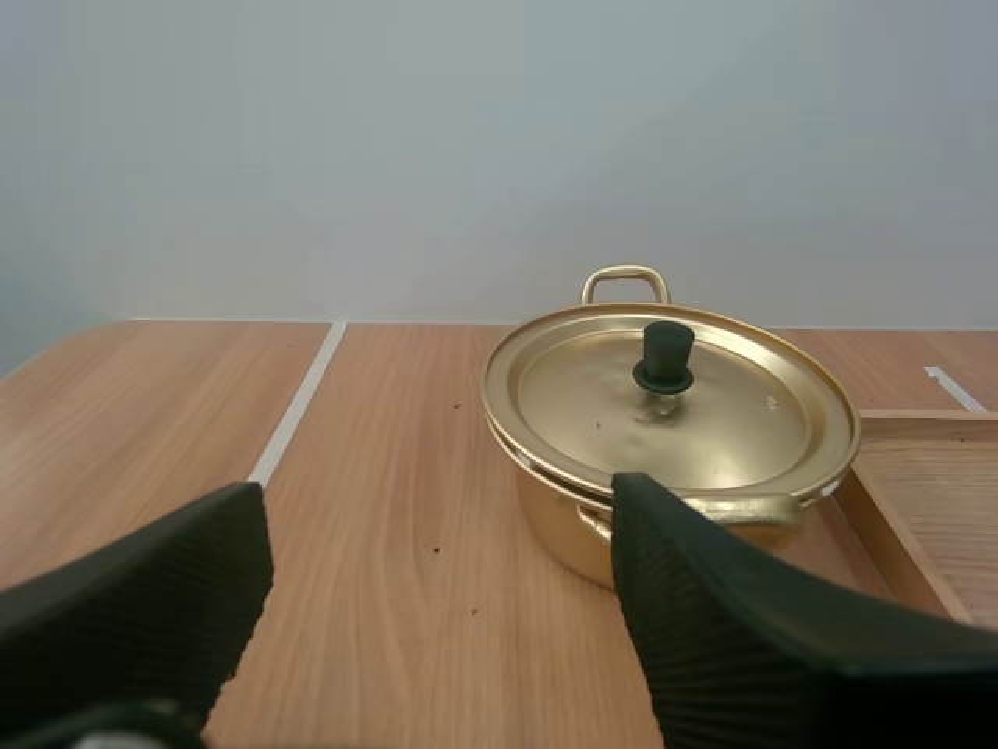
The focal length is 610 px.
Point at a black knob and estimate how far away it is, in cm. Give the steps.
Position in the image: (663, 373)
Edge pixels: (662, 394), (665, 322)
Apparent span = √((665 − 662)² + (394 − 322)²) = 72 px
Physical span ≈ 3.3 cm
Depth = focal length × physical span ÷ apparent span = 610 × 3.3 ÷ 72 = 28.0 cm
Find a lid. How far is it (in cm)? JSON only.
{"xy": [683, 397], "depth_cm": 27.5}
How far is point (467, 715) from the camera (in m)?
0.227
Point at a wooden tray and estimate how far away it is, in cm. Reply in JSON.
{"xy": [906, 534], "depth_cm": 27.4}
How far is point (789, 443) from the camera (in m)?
0.254
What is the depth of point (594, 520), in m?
0.235
